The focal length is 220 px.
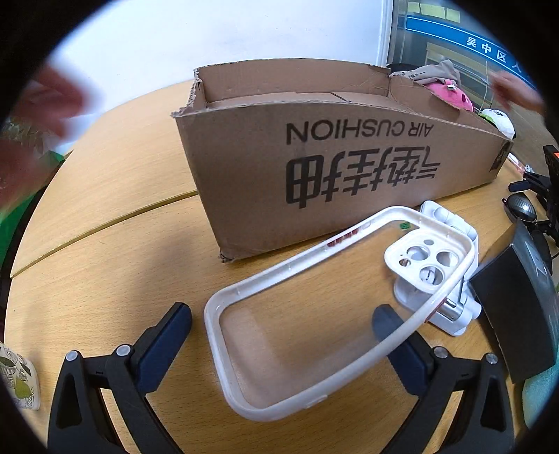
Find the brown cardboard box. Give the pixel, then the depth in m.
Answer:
(314, 167), 0.096 m

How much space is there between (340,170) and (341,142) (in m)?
0.017

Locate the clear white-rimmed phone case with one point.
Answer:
[335,300]

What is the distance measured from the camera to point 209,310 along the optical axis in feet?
0.376

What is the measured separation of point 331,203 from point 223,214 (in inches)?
2.37

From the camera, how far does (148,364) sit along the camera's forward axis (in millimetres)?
63

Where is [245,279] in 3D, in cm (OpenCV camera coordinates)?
(-2.1, 2.3, 12.6)

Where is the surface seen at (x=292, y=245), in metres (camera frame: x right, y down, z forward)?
(0.008, 0.003, 0.146)

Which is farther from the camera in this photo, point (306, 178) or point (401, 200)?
point (401, 200)

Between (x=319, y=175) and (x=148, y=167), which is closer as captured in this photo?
(x=319, y=175)

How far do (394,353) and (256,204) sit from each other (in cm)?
9.7

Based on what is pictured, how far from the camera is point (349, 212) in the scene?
133mm

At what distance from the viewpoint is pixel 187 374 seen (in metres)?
0.096

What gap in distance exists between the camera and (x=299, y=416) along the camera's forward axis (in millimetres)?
84

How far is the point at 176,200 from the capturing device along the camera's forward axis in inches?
6.94

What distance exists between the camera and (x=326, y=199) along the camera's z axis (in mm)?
116

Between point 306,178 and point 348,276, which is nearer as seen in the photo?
point 306,178

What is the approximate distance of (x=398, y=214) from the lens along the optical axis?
0.142 m

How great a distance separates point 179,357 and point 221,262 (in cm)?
6.8
